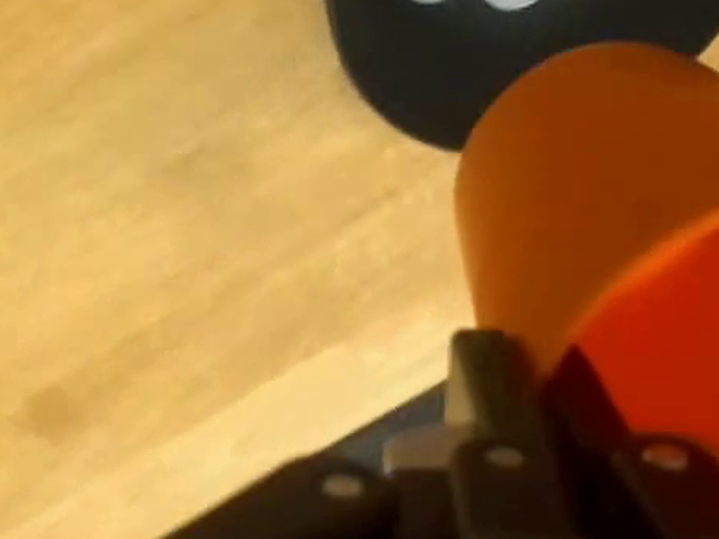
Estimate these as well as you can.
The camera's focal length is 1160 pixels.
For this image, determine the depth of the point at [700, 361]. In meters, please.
About 0.220 m.
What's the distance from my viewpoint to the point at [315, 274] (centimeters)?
About 55.9 cm.
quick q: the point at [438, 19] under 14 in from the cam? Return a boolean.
False
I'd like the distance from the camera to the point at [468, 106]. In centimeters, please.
About 45.7 cm.
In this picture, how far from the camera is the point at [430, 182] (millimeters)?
About 544 mm.
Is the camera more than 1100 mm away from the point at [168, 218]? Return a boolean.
False
